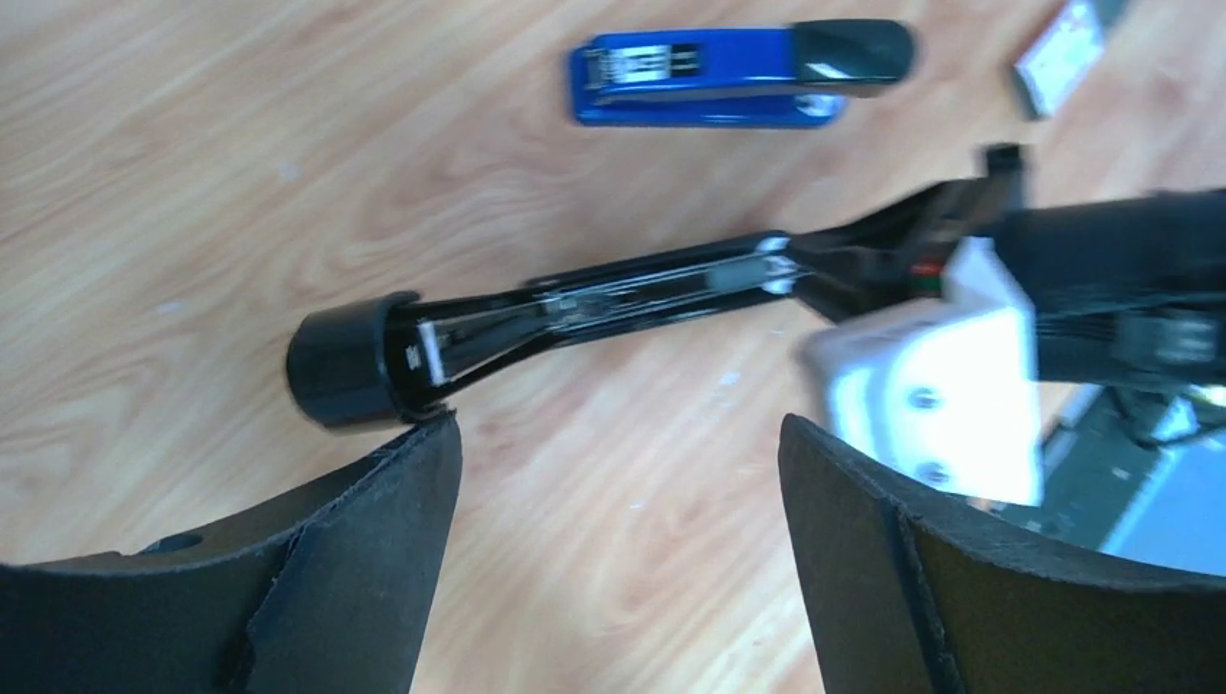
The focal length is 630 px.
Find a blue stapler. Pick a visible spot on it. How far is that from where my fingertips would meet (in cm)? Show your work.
Where the fingertips would meet: at (618, 426), depth ≈ 14.9 cm
Blue stapler: at (687, 78), depth ≈ 25.4 cm
Forward = object depth - fingertip depth = 25.4 - 14.9 = 10.5 cm
Right of the fingertips ≈ 2.7 cm
Down from the fingertips ≈ -12.9 cm
Straight-line distance = √(forward² + right² + down²) = √(10.5² + 2.7² + (-12.9)²) = 16.9 cm
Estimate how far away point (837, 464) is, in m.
0.11
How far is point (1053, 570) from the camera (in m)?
0.06
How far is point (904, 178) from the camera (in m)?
0.36
